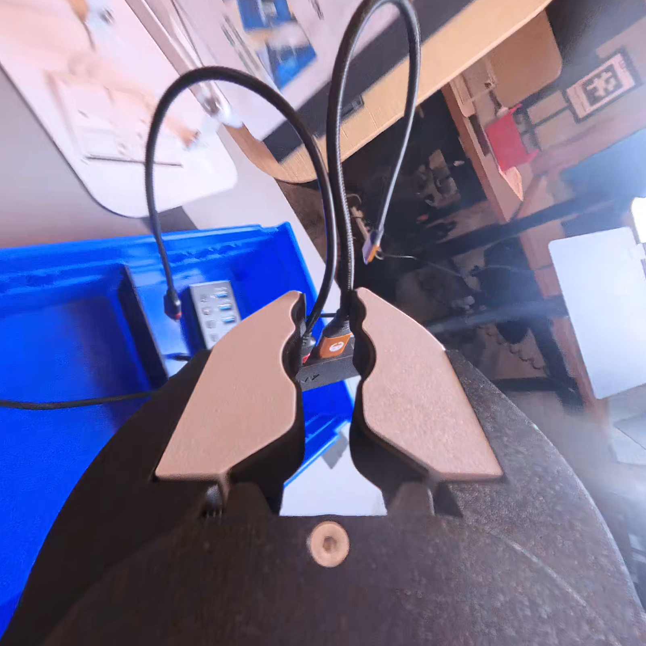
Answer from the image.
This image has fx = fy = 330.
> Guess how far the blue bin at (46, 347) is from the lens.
roughly 0.260m
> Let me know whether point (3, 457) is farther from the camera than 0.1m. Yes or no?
yes
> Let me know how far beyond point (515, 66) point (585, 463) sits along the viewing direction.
roughly 2.307m
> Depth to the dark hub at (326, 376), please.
roughly 0.172m
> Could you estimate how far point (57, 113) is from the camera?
roughly 0.291m
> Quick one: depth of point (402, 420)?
roughly 0.074m
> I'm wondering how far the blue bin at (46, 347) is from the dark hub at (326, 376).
roughly 0.234m
